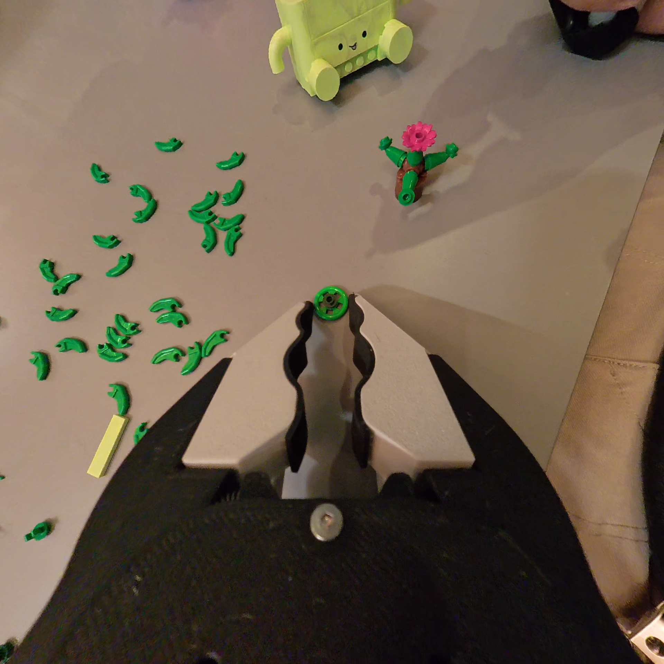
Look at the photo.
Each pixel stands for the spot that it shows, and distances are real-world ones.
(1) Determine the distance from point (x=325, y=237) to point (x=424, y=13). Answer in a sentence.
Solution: My estimate is 6.9 in.
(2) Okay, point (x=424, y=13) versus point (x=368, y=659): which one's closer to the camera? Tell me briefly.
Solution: Should be point (x=368, y=659).
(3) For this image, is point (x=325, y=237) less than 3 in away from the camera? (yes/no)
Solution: no
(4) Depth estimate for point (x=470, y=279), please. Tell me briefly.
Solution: Somewhere near 5.8 in.
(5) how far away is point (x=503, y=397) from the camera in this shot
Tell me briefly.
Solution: 5.2 in from the camera.
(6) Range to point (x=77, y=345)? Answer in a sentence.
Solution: I'd say 6.5 in.
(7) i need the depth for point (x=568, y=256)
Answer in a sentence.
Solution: That's 5.6 in.
